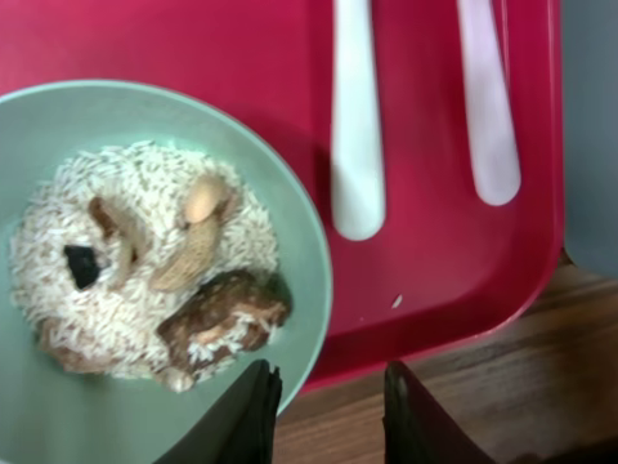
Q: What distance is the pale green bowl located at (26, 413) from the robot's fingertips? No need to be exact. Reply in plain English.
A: The pale green bowl sits 11 cm from the gripper's fingertips.
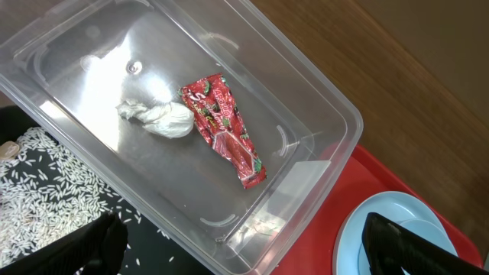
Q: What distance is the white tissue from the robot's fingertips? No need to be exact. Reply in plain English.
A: The white tissue sits 18 cm from the gripper's fingertips.
